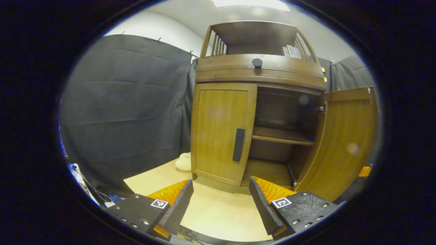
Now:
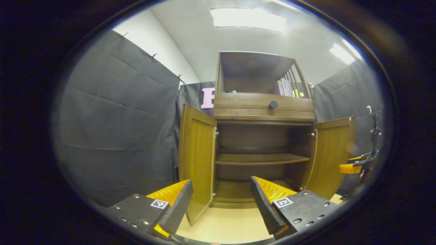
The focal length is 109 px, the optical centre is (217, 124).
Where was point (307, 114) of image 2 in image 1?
moved
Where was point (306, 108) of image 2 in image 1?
moved
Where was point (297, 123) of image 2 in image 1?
moved
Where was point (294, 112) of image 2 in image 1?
moved
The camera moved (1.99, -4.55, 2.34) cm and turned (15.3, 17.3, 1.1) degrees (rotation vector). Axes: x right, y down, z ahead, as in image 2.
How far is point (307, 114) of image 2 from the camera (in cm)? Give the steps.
Same point in image 1: it moved, so can't triangulate
Depth by eye ≈ 29.4 cm
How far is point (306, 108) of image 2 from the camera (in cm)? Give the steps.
Same point in image 1: it moved, so can't triangulate
Depth by eye ≈ 29.8 cm
